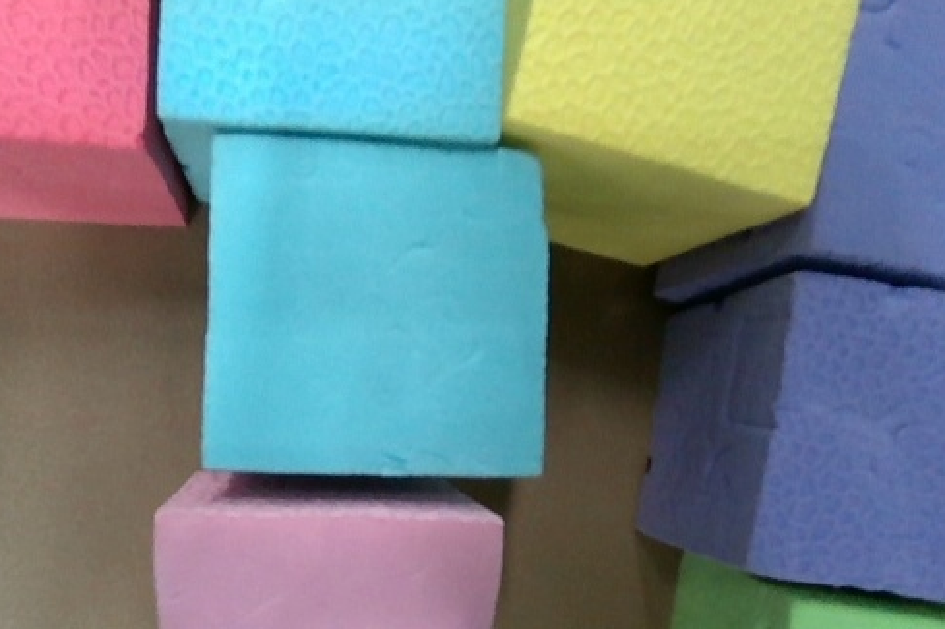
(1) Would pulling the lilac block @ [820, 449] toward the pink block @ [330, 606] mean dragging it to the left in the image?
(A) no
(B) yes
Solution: (B)
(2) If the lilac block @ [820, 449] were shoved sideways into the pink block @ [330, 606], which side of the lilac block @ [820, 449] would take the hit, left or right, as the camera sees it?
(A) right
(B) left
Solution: (B)
